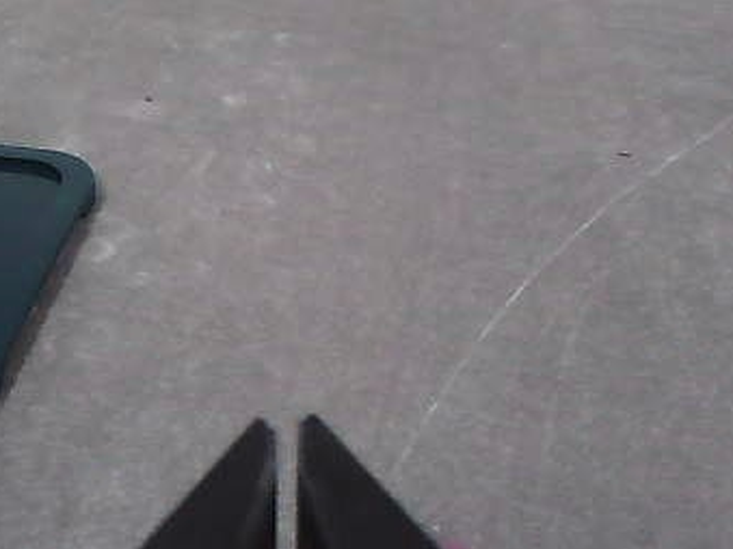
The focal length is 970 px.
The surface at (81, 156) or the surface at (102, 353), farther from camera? surface at (81, 156)
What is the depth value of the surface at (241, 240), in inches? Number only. 14.4
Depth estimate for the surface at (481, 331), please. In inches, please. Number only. 13.5
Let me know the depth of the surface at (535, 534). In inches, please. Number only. 10.8
